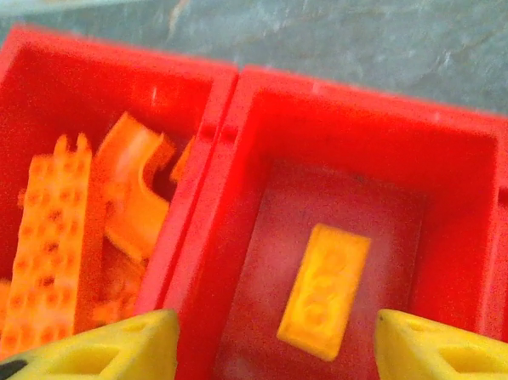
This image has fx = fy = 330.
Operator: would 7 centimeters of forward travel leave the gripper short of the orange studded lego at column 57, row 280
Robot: No.
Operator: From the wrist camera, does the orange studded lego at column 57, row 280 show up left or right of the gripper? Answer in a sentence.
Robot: I'm going with left.
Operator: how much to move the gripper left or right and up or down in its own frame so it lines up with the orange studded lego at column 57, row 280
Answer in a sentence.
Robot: It's 10.1 centimeters to the left and 2.7 centimeters down in the gripper's frame.
